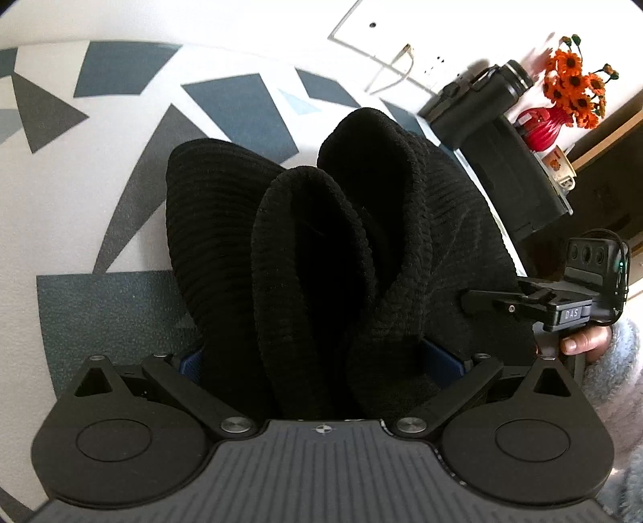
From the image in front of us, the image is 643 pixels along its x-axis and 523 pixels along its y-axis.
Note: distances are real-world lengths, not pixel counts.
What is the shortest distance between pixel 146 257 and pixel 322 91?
13.06 inches

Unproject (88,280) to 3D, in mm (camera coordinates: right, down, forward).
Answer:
(-119, 8, 121)

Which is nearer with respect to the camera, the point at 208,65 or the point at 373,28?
the point at 208,65

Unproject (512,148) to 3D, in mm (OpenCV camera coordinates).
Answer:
(446, -267, 547)

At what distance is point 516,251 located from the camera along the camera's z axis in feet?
1.896

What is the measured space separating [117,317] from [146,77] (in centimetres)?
21.6

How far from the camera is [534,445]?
4.2 cm

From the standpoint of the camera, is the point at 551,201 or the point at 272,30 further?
the point at 551,201

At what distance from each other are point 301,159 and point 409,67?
33.6 cm

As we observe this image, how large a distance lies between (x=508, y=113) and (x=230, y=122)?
2.117ft

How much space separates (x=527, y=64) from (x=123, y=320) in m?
0.845

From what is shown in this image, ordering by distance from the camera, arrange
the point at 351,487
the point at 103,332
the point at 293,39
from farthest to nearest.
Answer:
the point at 293,39, the point at 103,332, the point at 351,487

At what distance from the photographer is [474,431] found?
5.2 cm

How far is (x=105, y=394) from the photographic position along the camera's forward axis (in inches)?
2.34

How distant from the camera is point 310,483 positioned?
0.140 ft

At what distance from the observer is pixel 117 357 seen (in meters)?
0.116

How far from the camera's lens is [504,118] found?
0.532 m

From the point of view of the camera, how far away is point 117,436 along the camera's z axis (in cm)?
4.6

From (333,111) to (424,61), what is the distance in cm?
23.7

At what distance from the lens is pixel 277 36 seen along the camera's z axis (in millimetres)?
298

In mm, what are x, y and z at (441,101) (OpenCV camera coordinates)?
(254, -340, 519)

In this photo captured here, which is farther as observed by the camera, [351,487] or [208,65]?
[208,65]

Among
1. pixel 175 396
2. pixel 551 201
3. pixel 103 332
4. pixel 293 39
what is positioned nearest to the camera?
pixel 175 396
